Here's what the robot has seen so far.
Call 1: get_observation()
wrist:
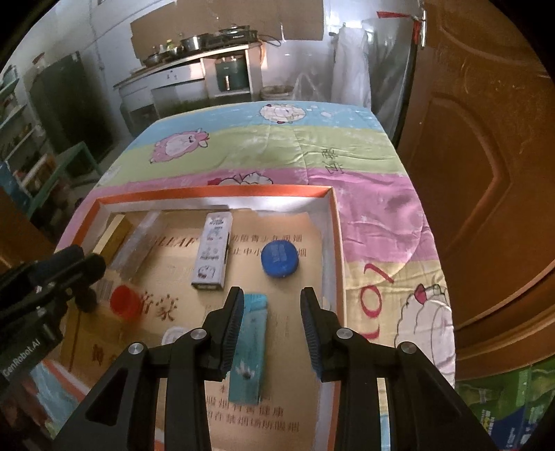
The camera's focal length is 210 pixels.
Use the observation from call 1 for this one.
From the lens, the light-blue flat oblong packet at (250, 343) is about 13.0 cm away.
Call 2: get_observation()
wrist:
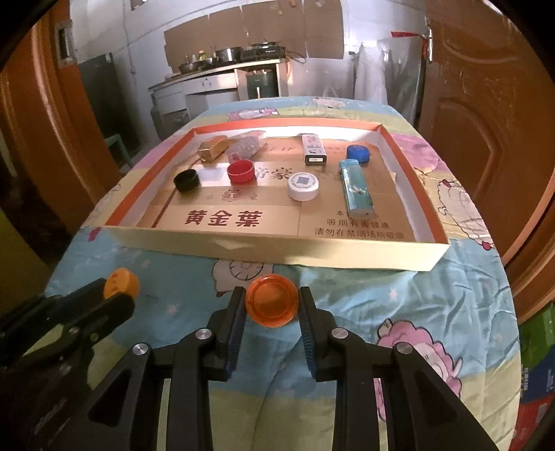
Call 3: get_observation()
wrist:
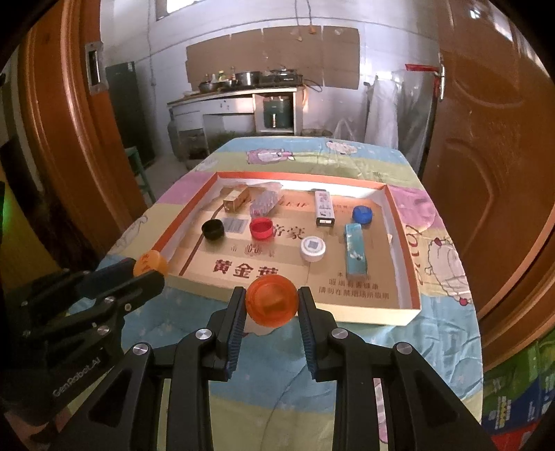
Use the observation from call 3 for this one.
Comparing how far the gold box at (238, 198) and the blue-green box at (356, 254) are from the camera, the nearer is the blue-green box.
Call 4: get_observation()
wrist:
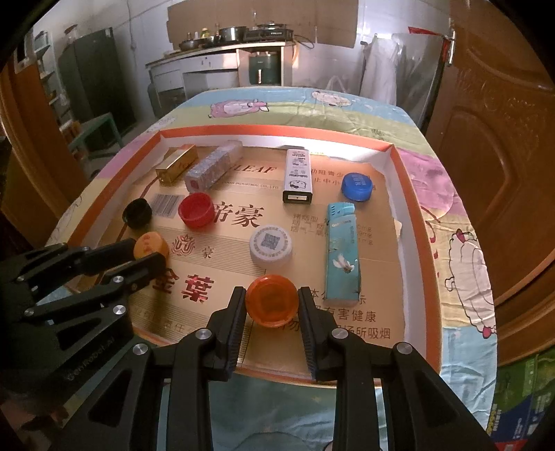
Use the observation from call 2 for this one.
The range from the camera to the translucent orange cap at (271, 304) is 11.5 cm.
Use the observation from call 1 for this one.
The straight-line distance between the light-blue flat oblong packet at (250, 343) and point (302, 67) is 196.3 cm.
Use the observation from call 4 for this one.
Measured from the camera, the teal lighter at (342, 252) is 14.0 cm away.
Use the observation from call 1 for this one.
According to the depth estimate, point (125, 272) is 16.4 cm from the camera.
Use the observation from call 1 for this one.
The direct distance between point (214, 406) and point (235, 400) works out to 2.2 cm.
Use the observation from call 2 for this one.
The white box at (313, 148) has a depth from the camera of 23.7 cm.
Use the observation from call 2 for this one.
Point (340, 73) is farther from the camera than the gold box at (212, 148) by 119.7 cm.
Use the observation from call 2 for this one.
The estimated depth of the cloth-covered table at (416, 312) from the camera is 11.7 cm.
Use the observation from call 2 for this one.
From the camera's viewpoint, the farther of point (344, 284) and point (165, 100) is point (165, 100).
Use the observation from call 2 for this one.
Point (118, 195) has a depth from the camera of 25.6 cm.
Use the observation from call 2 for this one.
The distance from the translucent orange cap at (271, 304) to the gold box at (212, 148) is 22.6 cm.
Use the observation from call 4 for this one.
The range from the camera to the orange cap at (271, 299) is 11.8 cm.
